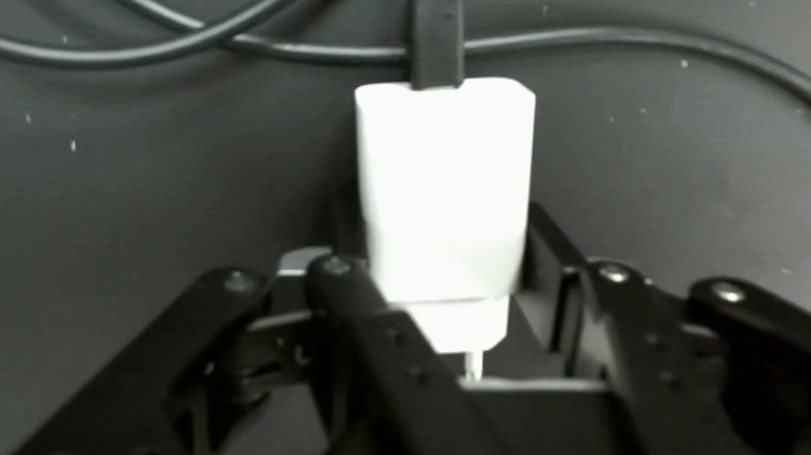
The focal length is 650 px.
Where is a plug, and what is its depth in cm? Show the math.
Location: (446, 191)
Opposite edges: (444, 87), (456, 352)
Size in pixels = √((456 − 444)² + (352 − 87)²) = 265 px
True size ≈ 6.5 cm
Distance from the camera = focal length × true size ÷ size in pixels = 650 × 6.5 ÷ 265 = 15.9 cm
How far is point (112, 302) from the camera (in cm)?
19.1
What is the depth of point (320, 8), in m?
0.162
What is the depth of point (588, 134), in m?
0.174
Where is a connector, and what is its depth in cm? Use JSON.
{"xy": [436, 34], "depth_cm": 14.4}
